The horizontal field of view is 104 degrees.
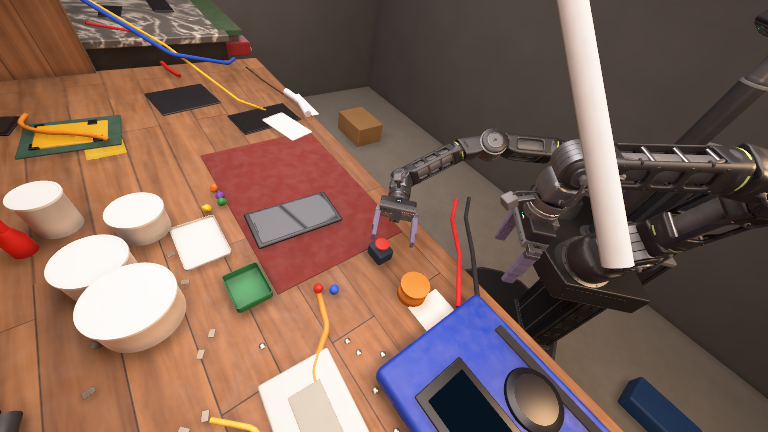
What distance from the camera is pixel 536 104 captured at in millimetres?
2146

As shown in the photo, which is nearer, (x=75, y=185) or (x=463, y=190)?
(x=75, y=185)

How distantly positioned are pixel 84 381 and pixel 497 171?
2.65 metres

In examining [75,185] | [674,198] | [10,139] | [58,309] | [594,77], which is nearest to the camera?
[594,77]

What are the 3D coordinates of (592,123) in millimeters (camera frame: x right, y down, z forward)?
(123, -55, 178)

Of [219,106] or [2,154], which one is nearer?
[2,154]

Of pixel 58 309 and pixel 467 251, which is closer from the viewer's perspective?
pixel 58 309

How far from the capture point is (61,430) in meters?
0.60

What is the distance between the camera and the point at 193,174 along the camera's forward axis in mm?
1133

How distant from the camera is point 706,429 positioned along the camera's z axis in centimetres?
154.7

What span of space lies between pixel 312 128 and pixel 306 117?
103mm

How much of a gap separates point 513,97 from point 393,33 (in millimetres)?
1460

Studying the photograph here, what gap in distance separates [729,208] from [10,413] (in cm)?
140.1

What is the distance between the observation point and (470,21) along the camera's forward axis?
2.31 meters

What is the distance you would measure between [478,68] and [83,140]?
2442mm

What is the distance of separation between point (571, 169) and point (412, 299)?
1.825 ft

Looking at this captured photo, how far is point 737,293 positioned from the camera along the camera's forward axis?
1662 millimetres

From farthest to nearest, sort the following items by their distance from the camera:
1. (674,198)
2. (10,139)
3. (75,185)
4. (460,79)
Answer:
1. (460,79)
2. (10,139)
3. (75,185)
4. (674,198)

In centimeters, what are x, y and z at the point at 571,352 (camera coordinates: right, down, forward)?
(106.8, 77.8, 171.0)

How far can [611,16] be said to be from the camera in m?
1.67

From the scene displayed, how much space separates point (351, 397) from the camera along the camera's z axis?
0.72 metres

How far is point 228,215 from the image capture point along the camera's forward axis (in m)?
1.03

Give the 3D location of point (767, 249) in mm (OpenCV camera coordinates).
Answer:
(1936, 169, 1515)
